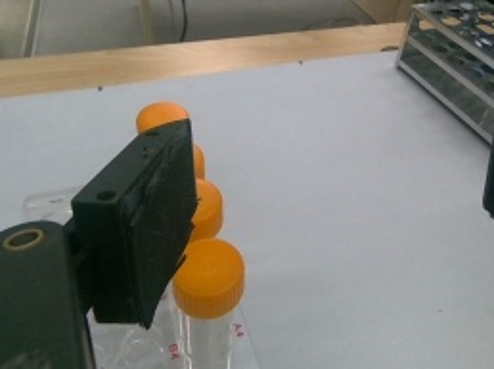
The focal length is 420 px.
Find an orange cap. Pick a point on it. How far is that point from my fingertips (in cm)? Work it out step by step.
Where the fingertips would meet: at (335, 147), depth ≈ 11.2 cm
Orange cap: at (209, 278), depth ≈ 11.8 cm
Forward = object depth − fingertip depth = 11.8 − 11.2 = 0.6 cm
Right of the fingertips ≈ -3.5 cm
Down from the fingertips ≈ 3.7 cm
Distance = √(forward² + right² + down²) = √(0.6² + (-3.5)² + 3.7²) = 5.1 cm
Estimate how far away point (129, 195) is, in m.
0.066
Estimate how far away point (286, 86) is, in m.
0.410
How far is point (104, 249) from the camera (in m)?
0.065
